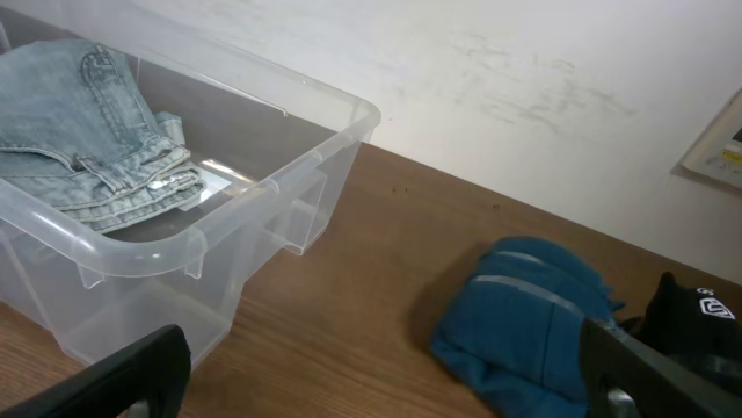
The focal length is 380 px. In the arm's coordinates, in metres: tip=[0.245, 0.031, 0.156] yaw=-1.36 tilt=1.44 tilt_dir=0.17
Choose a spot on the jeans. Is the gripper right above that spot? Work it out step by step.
Jeans: at (91, 157)
Where the gripper would land: below the image
Gap right in the image ≈ -0.225 m
Gap up in the image ≈ 0.247 m
Image right, in the arm's axes = (cos(yaw), sin(yaw)) = (cos(-1.36), sin(-1.36)) = (0.209, -0.978)
Image up, in the arm's axes = (-sin(yaw), cos(yaw)) = (0.978, 0.209)
Move = gap right * image right + gap up * image up = -0.225 * (0.209, -0.978) + 0.247 * (0.978, 0.209) = (0.195, 0.272) m
Goal = tip + move = (0.245, 0.031) + (0.195, 0.272) = (0.440, 0.303) m
Length of the move = sqrt(0.195^2 + 0.272^2) = 0.335 m
Lined up (within 0.02 m)? 0.335 >= 0.02, so no
